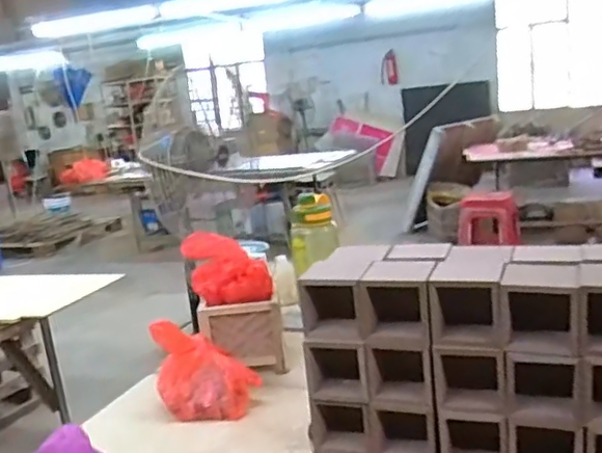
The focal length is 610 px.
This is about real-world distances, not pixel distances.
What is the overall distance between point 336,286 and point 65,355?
2449 millimetres

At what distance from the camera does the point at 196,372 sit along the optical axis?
967mm

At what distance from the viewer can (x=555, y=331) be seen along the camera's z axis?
52.1 cm

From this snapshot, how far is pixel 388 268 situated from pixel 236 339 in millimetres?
536

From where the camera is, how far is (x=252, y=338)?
106.8cm

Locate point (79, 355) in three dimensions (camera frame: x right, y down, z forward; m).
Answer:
(-0.975, 0.568, 2.705)

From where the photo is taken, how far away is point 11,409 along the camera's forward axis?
2.394 metres

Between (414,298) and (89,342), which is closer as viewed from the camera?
(414,298)

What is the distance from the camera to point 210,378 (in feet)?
3.139

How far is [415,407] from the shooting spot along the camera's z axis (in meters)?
0.571

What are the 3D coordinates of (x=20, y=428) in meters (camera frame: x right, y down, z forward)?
(-1.020, 0.733, 2.233)

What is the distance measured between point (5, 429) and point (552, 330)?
7.322ft

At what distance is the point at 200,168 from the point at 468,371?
132.3 cm

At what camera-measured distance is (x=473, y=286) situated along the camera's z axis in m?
0.527

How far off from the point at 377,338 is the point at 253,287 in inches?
20.46

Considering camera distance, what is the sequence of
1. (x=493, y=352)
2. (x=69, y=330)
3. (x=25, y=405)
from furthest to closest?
(x=69, y=330) > (x=25, y=405) > (x=493, y=352)

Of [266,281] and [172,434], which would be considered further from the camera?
[266,281]

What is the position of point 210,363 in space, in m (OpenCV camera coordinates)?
(-0.144, 0.216, 0.974)

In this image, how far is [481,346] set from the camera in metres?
0.538

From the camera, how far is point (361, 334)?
22.53 inches

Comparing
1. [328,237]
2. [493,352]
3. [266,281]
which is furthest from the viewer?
[328,237]

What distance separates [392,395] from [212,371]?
0.442 meters

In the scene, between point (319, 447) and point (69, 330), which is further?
point (69, 330)
